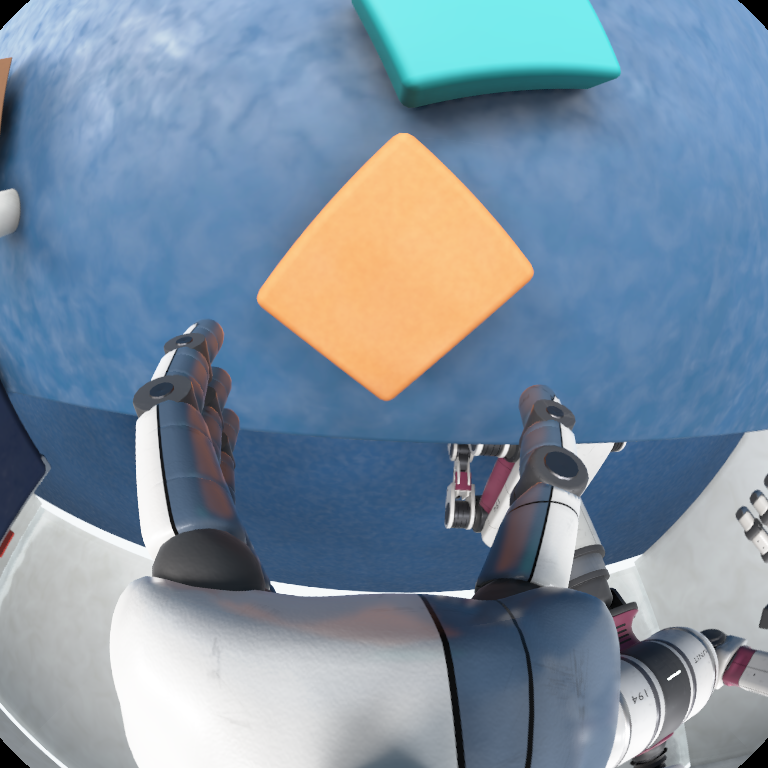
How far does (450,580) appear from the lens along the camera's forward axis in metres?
2.287

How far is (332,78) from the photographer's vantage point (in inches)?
6.46

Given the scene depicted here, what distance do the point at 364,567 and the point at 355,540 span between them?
1.483 feet

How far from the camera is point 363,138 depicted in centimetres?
19.6

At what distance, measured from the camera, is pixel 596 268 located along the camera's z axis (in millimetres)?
246

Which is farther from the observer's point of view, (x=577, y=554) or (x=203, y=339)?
(x=577, y=554)

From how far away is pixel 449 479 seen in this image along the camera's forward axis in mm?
1513

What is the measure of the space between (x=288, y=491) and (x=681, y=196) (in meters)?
1.814

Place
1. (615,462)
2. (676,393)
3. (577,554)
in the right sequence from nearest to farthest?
(676,393)
(577,554)
(615,462)

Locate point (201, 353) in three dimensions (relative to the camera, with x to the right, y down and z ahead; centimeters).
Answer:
(-6.2, -1.0, 9.5)

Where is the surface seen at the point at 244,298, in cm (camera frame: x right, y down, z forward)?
(-13.2, -8.1, 27.0)

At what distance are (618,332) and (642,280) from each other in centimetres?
6.7

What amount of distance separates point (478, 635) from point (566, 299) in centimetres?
31.4

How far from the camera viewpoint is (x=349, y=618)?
29 millimetres

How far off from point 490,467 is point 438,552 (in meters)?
0.923

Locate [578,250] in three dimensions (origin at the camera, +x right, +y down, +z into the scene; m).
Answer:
(0.183, -0.125, 0.238)

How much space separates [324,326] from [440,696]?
189mm

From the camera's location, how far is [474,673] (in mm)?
21

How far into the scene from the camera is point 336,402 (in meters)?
0.335

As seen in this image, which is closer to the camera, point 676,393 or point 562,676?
point 562,676

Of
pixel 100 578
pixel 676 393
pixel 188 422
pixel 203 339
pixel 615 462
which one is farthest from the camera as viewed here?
pixel 100 578

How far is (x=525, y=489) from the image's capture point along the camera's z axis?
0.293 ft

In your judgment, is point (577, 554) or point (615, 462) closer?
point (577, 554)
